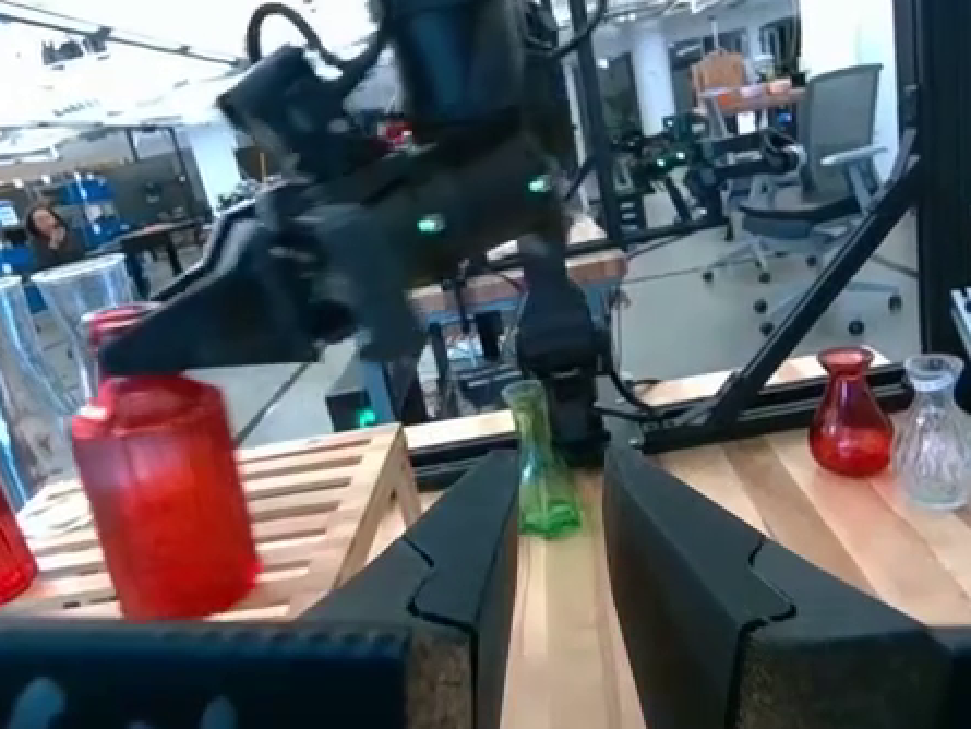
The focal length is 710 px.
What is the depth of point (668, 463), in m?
0.682
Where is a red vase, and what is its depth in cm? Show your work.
Position in the image: (852, 428)
Edges: (852, 348), (852, 474)
Apparent size = 474 - 348 = 126 px
Physical size: about 10.7 cm
Depth = focal length * physical size / apparent size = 710 * 10.7 / 126 = 60.3 cm
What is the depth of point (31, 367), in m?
0.395
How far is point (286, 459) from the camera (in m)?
0.441
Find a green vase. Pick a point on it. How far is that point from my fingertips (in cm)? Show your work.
Where the fingertips would meet: pixel (569, 483), depth: about 11.0 cm
Green vase: pixel (550, 514), depth: about 60.7 cm
Ahead = object depth - fingertip depth = 60.7 - 11.0 = 49.7 cm
Right of the fingertips: about 3.0 cm
Down from the fingertips: about 11.3 cm
Total distance = sqrt(ahead^2 + right^2 + down^2) = sqrt(49.7^2 + 3.0^2 + 11.3^2) = 51.1 cm
